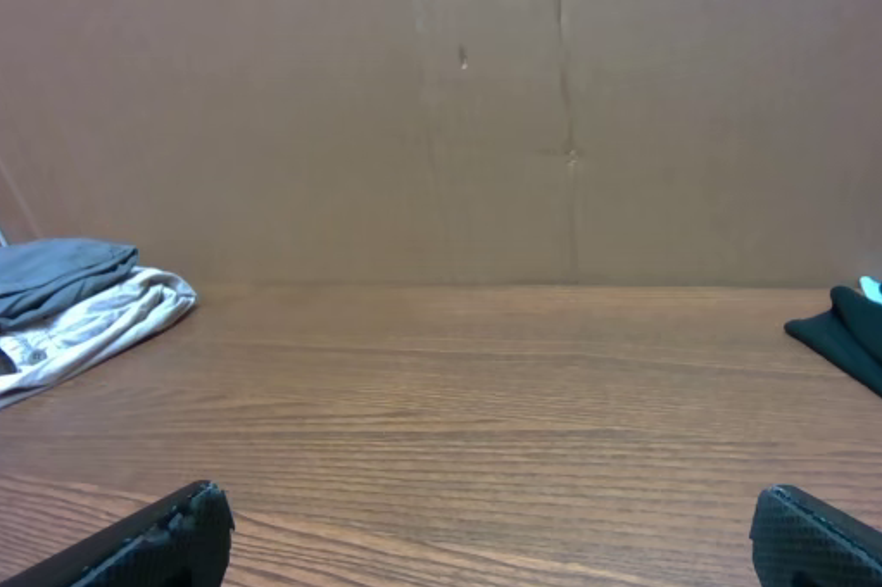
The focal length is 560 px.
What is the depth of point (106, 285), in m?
0.615
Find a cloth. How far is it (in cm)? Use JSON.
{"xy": [78, 337], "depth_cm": 57.9}
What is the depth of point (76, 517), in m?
0.378
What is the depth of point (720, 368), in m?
0.456
